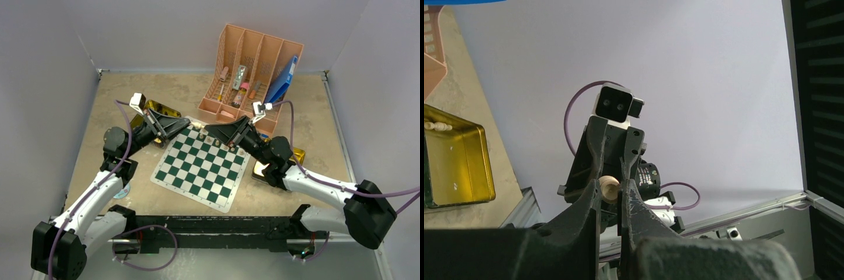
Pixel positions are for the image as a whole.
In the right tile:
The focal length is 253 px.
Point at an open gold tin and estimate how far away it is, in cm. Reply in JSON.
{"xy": [465, 168], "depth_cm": 53.5}
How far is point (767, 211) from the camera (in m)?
0.873
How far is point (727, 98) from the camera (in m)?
0.799
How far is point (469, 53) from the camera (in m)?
0.731
